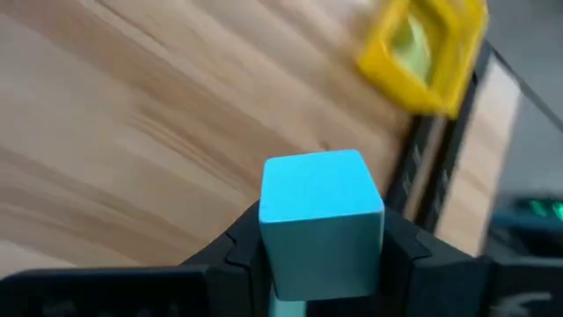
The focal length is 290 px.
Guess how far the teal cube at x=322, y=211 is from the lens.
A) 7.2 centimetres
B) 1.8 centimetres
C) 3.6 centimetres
A
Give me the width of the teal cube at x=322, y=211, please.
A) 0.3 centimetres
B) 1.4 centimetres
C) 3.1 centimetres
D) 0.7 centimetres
C
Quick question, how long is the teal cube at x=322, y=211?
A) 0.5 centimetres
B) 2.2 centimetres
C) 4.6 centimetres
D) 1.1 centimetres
C
